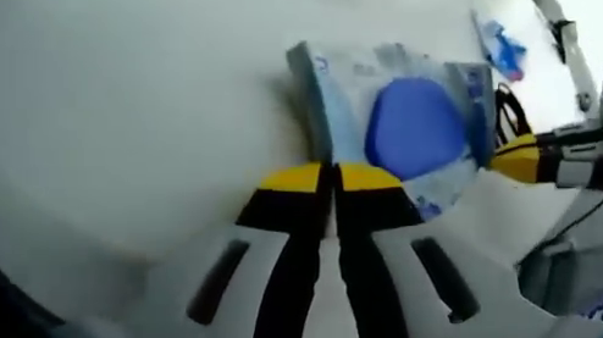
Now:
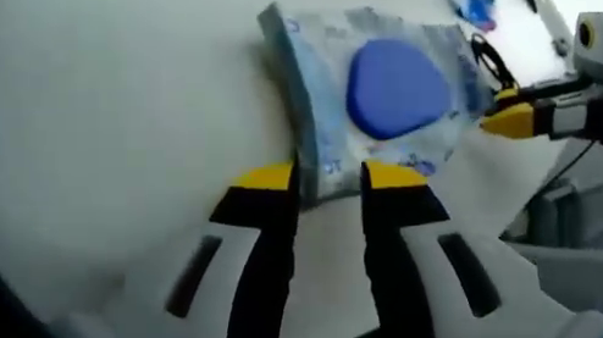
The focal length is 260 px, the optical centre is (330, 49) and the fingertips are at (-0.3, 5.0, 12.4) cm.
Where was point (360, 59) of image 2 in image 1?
[384, 97]
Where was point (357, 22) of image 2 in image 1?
[385, 59]
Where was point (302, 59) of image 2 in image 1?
[327, 96]
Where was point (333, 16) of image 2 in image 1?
[362, 53]
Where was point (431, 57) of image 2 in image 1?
[453, 99]
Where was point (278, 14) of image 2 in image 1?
[307, 52]
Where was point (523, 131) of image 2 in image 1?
[528, 176]
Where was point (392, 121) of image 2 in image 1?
[407, 163]
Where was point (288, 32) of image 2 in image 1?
[316, 69]
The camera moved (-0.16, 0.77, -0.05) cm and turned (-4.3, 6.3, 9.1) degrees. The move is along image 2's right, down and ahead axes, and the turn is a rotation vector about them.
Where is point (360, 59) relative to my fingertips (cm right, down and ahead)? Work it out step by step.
Match in image 1: (384, 97)
Lens distortion: too large to triangulate
Depth ~ 18.0 cm
Right of the camera = (x - centre x) * depth / focal length = (360 - 330) * 18.0 / 260 = 2.1 cm
Down from the camera = (y - centre y) * depth / focal length = (59 - 49) * 18.0 / 260 = 0.7 cm
Offset = (right, down, depth) - fingertips = (2.1, 0.7, 18.0) - (-0.3, 5.0, 12.4) = (2.4, -4.3, 5.6) cm
If I closed now, would that point be between the fingertips? no
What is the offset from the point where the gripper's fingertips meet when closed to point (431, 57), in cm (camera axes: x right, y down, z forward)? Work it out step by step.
Match in image 1: (453, 99)
Lens distortion: too large to triangulate
Depth ~ 23.2 cm
Right of the camera ~ 9.6 cm
Down from the camera ~ 0.8 cm
Offset = (right, down, depth) - fingertips = (9.6, 0.8, 23.2) - (-0.3, 5.0, 12.4) = (9.9, -4.2, 10.8) cm
If I closed now, would that point be between the fingertips? no
